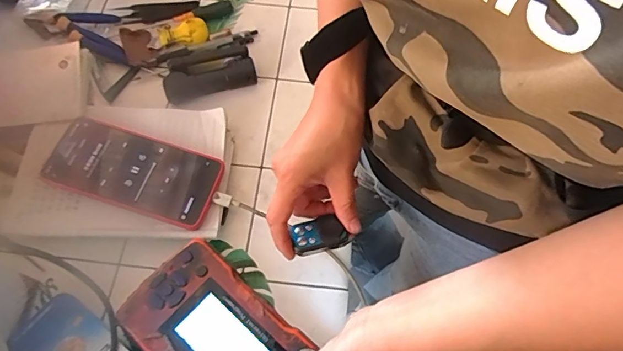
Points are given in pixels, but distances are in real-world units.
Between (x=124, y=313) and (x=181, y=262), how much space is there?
6.0cm

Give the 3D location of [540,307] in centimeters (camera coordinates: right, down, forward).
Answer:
(12.2, 7.0, 23.4)

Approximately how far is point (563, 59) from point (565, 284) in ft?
0.416

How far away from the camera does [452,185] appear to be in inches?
12.30

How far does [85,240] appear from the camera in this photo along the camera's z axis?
416 millimetres

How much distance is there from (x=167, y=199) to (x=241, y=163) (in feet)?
0.289

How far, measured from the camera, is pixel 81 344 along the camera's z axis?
1.215 ft

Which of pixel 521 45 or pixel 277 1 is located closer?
pixel 521 45

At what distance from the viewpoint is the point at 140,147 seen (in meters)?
0.445

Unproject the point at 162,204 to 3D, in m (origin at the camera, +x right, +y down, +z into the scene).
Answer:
(-0.142, 0.028, 0.418)

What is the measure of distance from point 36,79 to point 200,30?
186 mm

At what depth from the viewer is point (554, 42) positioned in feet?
0.534

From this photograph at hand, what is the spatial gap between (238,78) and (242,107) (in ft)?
0.106

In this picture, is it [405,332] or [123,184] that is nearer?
[405,332]

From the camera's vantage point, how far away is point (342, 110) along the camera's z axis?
1.098 feet

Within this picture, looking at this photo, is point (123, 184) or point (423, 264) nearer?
point (123, 184)

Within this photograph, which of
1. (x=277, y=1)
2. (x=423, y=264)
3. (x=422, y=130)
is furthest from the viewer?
(x=277, y=1)

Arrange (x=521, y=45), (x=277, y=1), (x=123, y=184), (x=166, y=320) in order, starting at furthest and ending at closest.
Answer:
(x=277, y=1)
(x=123, y=184)
(x=166, y=320)
(x=521, y=45)

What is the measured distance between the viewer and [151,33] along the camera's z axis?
53.9 centimetres

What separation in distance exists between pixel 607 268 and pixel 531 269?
1.50 inches

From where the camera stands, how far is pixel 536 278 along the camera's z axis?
0.794 ft

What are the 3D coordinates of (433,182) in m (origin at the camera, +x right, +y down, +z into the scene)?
(0.089, 0.005, 0.321)

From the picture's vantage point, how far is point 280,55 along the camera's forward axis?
0.539 meters
